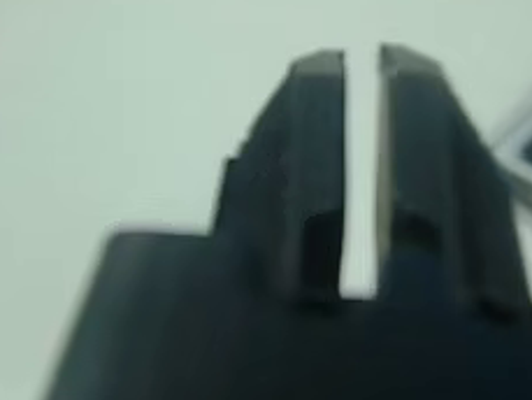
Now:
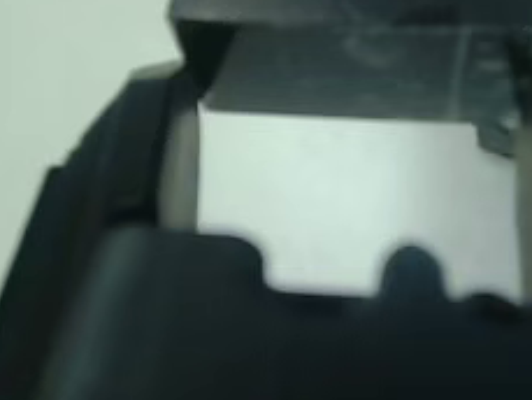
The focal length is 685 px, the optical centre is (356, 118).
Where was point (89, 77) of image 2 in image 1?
[204, 110]
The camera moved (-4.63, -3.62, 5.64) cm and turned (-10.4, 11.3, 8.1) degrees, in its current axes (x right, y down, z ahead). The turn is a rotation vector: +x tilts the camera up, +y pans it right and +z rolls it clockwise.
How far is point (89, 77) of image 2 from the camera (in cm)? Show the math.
Same point in image 1: (204, 110)
Lens distortion: small
Corrected for the turn = (204, 110) rotated by (10.4, -11.3, -8.1) degrees = (41, 13)
Shift in y = 13 − 77 = -64 px
Pixels from centre = 13 − 118 = -105 px
Depth = (focal length × move down − pixels from centre × move ahead) / shift = (685 × (-3.62) − (-105) × 5.64) / (-64) = (-2479.7 − (-592.2)) / (-64) = -1887.5 / (-64) = 29.5 cm
